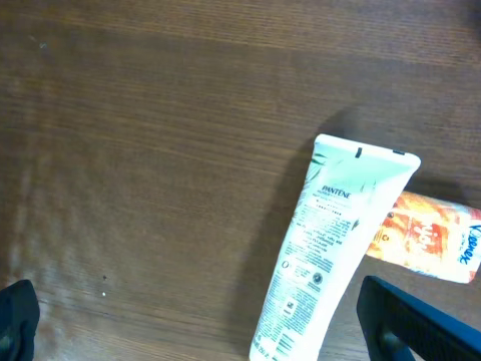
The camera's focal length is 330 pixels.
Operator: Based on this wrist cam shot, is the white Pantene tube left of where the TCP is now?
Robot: No
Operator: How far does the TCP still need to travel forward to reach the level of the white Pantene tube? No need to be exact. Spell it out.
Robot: One hundred thirty-nine millimetres
